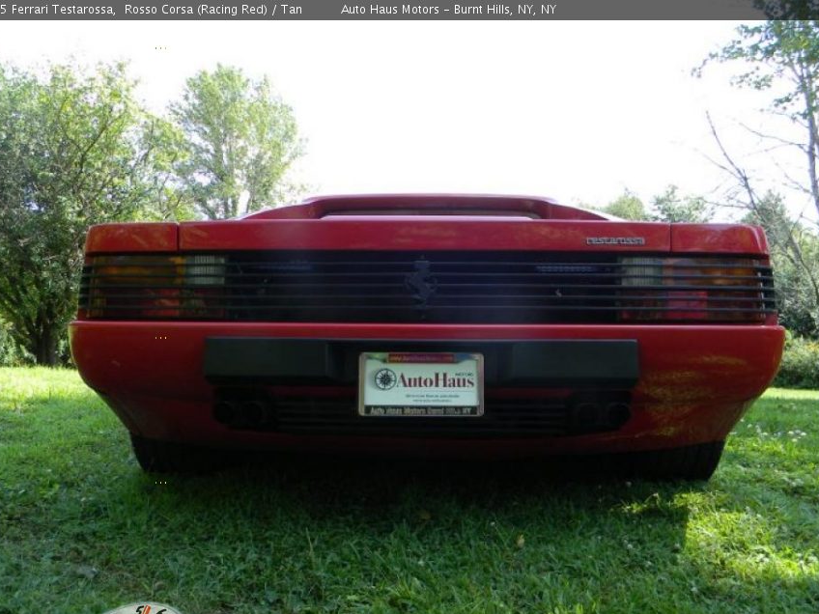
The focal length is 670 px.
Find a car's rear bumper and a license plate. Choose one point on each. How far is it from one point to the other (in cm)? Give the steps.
Car's rear bumper: at (519, 383), depth ≈ 175.4 cm
License plate: at (420, 384), depth ≈ 178.6 cm
Gap across the image ≈ 25.9 cm
Depth gap = 178.6 - 175.4 = 3.2 cm
Straight-line distance = √(gap across the image² + depth gap²) = √(25.9² + 3.2²) = 26.1 cm
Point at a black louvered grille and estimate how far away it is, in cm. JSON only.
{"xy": [427, 285], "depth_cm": 179.6}
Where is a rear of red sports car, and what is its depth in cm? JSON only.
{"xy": [428, 330], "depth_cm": 175.4}
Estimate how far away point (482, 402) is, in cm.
177.4
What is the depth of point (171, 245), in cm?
184.4
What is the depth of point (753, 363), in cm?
180.6
